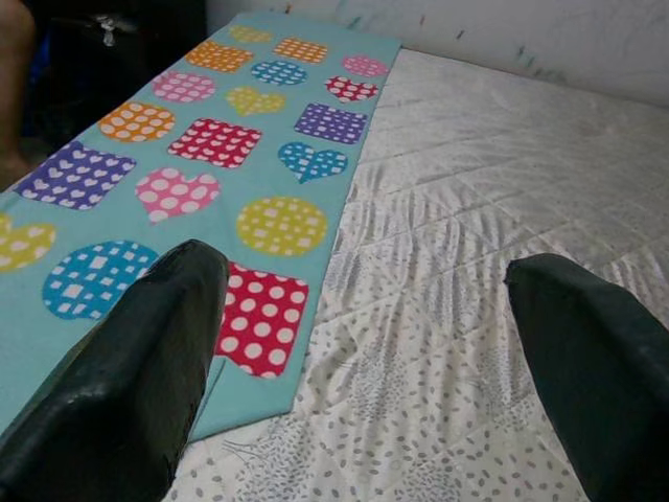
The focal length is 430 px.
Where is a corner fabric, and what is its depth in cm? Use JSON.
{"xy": [231, 154], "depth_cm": 74.1}
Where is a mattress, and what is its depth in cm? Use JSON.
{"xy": [491, 167], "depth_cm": 83.8}
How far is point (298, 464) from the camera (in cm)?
39.6
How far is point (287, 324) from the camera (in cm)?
50.4
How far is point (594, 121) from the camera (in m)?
1.083
